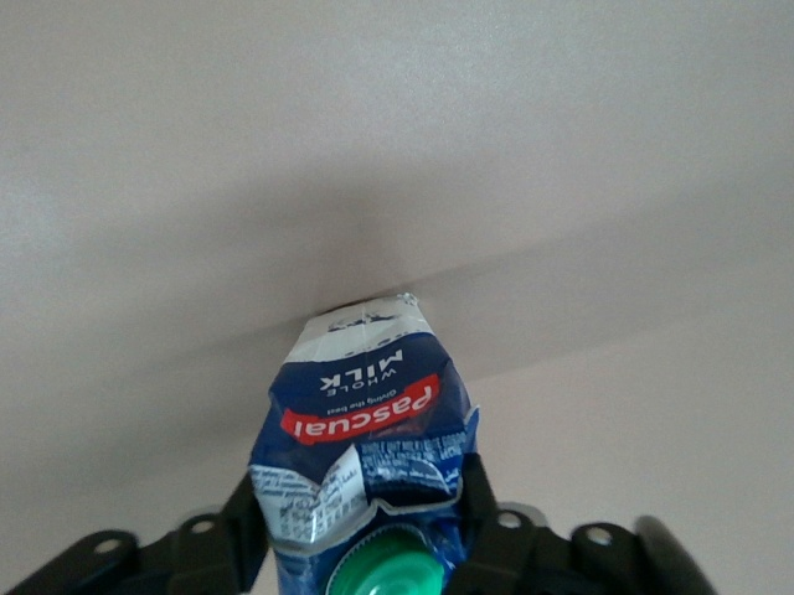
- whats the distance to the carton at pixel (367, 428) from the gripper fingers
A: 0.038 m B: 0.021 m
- B
